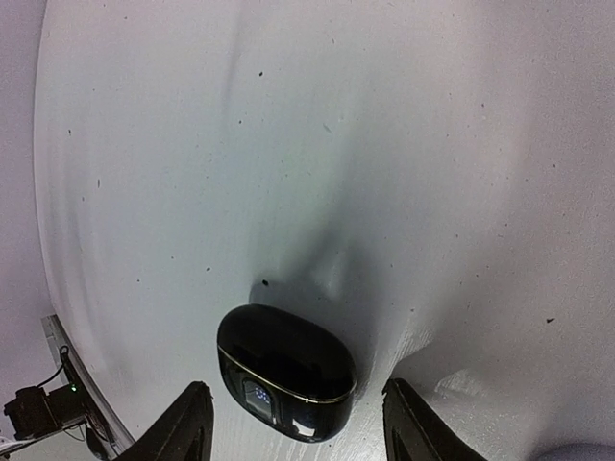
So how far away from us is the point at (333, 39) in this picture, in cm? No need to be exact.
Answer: 9
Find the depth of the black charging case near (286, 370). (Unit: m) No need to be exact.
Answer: 0.10
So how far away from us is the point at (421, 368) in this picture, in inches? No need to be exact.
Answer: 3
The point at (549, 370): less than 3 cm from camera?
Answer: no
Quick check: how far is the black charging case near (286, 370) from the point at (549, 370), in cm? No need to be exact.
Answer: 8
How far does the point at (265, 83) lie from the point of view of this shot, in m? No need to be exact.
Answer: 0.10
